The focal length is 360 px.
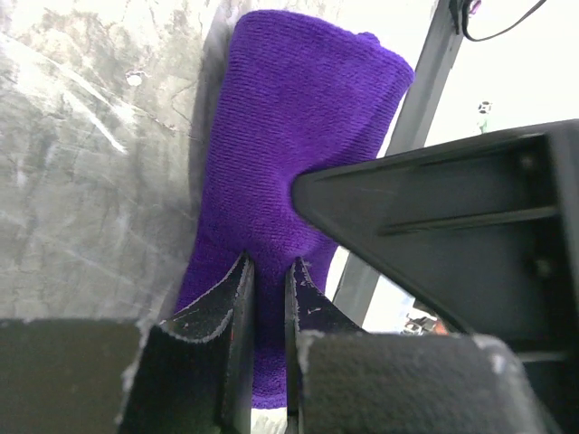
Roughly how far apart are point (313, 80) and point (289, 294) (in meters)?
0.071

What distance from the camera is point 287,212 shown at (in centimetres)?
12.8

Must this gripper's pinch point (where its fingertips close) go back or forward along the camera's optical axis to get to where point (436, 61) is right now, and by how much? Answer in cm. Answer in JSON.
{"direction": "forward", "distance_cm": 22.7}

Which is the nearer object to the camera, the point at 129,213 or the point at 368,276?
the point at 129,213

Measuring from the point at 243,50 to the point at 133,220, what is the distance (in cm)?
7.0

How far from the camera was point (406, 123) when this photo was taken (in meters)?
0.354

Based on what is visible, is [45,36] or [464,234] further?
[464,234]

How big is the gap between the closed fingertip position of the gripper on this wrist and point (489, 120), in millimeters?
839

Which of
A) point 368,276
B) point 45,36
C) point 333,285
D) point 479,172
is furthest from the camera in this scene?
point 368,276

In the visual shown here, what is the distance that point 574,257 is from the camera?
0.089 m

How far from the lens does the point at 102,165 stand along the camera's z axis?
0.353 feet

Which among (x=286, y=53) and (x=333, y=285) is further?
(x=333, y=285)

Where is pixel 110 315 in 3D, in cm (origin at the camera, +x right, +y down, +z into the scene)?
(-6.4, 3.5, 12.7)

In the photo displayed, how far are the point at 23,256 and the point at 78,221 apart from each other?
17mm

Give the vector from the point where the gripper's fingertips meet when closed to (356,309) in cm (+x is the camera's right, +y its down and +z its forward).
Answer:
(8.2, 8.3, 24.4)

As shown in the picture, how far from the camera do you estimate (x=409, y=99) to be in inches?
13.32

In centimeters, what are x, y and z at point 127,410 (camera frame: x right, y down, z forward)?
(-1.3, 1.6, 2.9)

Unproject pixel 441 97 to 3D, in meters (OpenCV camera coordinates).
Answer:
(0.192, -0.153, 0.440)

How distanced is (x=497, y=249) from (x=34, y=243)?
0.441 feet

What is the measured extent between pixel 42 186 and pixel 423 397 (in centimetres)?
10.5

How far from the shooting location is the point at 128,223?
0.121 m

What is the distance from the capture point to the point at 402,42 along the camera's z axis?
0.284 metres

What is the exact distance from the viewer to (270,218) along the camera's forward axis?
12.7 cm

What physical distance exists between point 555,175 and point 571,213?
1.1cm

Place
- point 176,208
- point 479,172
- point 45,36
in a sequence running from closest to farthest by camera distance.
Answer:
point 45,36 < point 479,172 < point 176,208

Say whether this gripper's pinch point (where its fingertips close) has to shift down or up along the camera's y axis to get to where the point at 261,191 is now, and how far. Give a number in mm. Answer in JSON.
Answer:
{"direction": "up", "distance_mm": 28}

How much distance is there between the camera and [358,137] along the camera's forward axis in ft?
0.418
